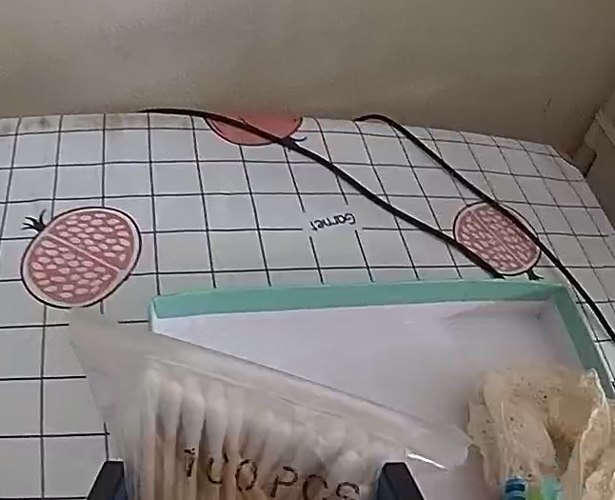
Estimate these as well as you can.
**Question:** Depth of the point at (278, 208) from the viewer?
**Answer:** 13.6 in, roughly.

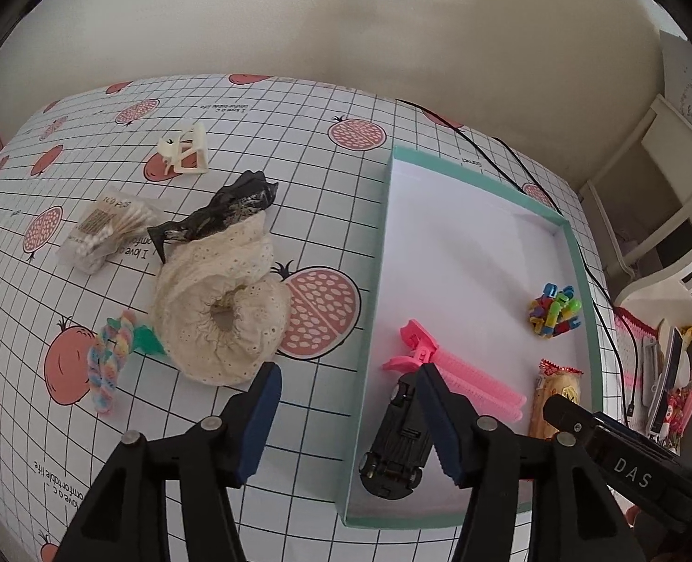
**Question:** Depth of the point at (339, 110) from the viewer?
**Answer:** 12.3 in, roughly.

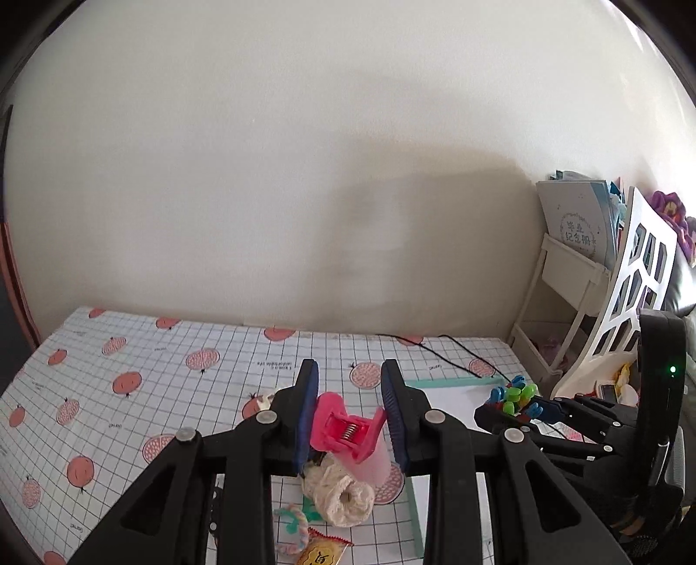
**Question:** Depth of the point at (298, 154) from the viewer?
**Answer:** 18.5 in, roughly.

